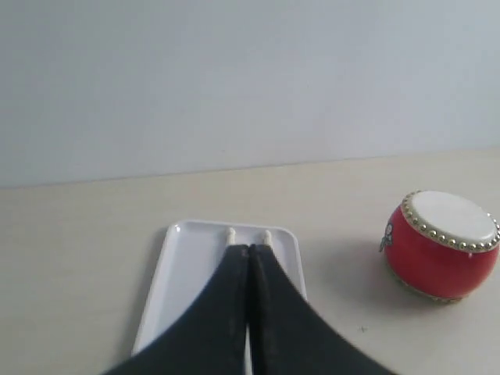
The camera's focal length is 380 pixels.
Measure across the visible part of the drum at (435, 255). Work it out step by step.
Physical size ~ 14.5 cm
Edge pixels: (419, 291), (461, 198)
Apparent size = sqrt((461 - 419)**2 + (291 - 198)**2) = 102 px
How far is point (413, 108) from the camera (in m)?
0.80
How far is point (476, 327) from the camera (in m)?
0.48
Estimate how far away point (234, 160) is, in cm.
73.6
